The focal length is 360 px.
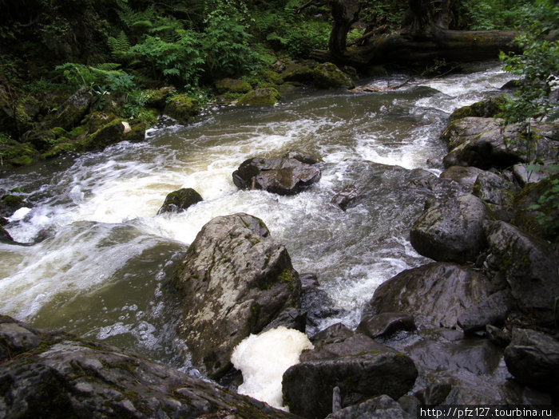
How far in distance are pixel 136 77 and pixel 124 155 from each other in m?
5.29

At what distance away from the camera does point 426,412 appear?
2.62 meters

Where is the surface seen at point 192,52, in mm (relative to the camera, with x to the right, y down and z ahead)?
(-3417, -6148, 13992)

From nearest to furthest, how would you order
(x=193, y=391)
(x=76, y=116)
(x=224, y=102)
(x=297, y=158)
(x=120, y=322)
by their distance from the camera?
(x=193, y=391)
(x=120, y=322)
(x=297, y=158)
(x=76, y=116)
(x=224, y=102)

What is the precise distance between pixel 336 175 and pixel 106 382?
6377 millimetres

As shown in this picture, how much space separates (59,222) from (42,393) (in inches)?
240

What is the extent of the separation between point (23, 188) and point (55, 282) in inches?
170

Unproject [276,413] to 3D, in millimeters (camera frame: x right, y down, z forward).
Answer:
(-17, 1242, 2176)

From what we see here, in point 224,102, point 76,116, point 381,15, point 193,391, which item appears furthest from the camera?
point 381,15

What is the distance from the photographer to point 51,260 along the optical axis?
5352mm

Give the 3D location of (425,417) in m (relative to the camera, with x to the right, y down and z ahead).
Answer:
(1.05, 1.50, 2.58)

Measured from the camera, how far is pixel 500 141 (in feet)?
21.7

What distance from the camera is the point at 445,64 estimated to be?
1456 cm

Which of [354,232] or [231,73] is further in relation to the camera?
[231,73]

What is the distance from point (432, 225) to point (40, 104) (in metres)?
11.9

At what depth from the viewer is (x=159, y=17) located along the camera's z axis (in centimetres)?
1551

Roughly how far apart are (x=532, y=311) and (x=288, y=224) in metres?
3.65

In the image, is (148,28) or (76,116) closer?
(76,116)

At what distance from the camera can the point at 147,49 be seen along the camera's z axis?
1334 cm

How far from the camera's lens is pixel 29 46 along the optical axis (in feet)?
41.6

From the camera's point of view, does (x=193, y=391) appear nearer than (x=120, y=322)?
Yes

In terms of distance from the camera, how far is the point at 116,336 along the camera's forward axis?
3918mm

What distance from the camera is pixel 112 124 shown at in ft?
33.6
